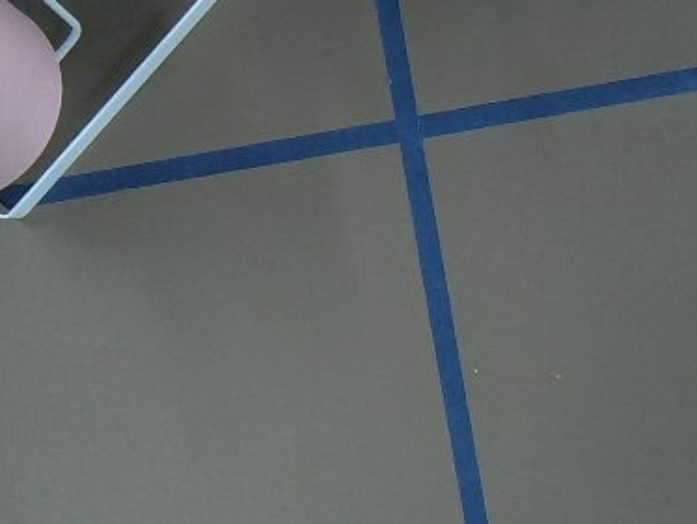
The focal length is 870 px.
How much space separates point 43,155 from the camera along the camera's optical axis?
38.1 centimetres

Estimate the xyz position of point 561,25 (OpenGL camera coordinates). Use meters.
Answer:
(0.091, 0.101, -0.365)

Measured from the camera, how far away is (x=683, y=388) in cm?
37.0

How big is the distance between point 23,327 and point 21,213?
1.96 inches

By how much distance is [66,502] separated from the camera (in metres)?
0.390

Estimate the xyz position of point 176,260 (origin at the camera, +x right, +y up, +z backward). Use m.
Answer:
(-0.075, 0.001, -0.381)

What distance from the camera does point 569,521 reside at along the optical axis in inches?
14.81

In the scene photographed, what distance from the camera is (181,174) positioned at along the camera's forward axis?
1.245 ft

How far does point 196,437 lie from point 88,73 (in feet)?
0.539

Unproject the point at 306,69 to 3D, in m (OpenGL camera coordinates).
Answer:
(-0.018, 0.083, -0.373)

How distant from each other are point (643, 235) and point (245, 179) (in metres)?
0.174

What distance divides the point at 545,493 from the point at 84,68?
0.891 feet

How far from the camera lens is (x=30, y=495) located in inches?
15.39

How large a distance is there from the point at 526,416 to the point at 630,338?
5.7 cm

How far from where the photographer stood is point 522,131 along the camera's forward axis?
1.210 ft

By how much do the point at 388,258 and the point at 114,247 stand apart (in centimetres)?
11.9

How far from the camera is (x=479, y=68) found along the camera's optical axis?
369 mm

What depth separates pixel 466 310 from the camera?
14.74 inches
